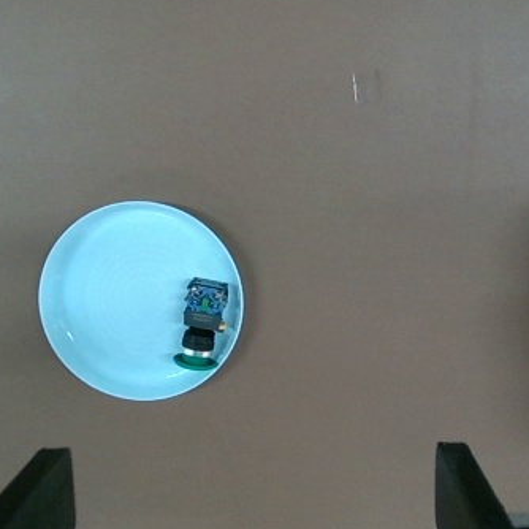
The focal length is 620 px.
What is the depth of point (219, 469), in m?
0.590
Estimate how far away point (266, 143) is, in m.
0.550
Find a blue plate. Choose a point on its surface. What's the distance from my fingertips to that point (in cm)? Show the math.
Where the fingertips would meet: at (257, 455), depth ≈ 16.4 cm
Blue plate: at (110, 314), depth ≈ 56.9 cm
Forward = object depth - fingertip depth = 56.9 - 16.4 = 40.5 cm
Right of the fingertips ≈ -16.3 cm
Down from the fingertips ≈ 2.2 cm
Total distance = √(forward² + right² + down²) = √(40.5² + (-16.3)² + 2.2²) = 43.7 cm
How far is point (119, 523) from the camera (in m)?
0.597
